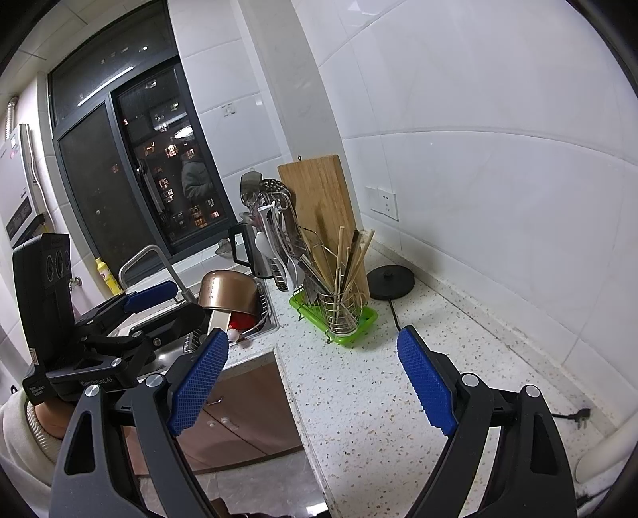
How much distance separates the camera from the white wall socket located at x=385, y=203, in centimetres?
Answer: 73.3 cm
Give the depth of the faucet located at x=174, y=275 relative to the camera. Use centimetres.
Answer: 87.8 cm
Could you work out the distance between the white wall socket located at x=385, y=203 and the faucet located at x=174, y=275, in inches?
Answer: 32.8 in
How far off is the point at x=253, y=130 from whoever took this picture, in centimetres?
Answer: 86.7 cm
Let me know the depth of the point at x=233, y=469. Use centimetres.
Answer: 92.9 cm
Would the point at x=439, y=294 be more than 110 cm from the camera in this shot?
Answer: no
